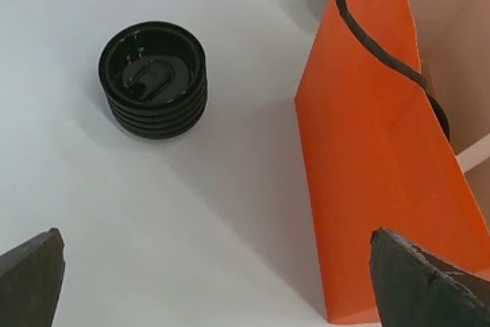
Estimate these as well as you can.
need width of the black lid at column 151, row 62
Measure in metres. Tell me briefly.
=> About 0.086 m across.
